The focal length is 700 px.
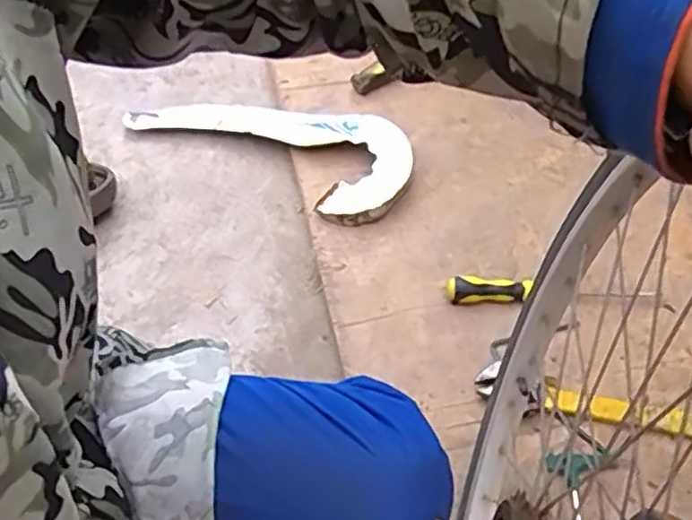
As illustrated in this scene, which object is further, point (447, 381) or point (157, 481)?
point (447, 381)

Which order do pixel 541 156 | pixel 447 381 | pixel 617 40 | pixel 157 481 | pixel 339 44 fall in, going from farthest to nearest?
pixel 541 156
pixel 447 381
pixel 157 481
pixel 339 44
pixel 617 40

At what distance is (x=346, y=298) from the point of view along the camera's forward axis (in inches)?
33.95

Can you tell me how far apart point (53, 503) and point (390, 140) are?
2.443ft

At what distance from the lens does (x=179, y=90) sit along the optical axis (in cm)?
112.2

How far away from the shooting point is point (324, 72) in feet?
3.49

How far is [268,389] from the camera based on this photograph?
0.52 meters

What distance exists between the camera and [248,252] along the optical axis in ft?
3.06

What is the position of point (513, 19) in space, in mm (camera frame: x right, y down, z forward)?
(47, -68, 198)

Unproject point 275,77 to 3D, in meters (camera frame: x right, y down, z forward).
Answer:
(-0.109, -0.282, 1.087)

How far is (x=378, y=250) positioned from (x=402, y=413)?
0.42 meters

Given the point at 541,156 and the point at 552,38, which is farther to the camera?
the point at 541,156

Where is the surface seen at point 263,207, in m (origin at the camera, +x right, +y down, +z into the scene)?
(-0.115, -0.073, 0.974)

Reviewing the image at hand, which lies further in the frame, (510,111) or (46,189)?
(510,111)

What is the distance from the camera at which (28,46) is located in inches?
10.05

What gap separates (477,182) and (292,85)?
330 mm

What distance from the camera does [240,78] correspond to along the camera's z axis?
43.68 inches

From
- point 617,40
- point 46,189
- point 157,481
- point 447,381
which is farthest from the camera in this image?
point 447,381

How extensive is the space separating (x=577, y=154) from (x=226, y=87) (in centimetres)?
54.3

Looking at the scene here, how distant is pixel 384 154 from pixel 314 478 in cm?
56.4

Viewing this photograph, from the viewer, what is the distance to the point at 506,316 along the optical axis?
2.707 ft

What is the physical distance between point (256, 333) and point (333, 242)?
6.04 inches

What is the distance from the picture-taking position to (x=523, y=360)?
2.166ft
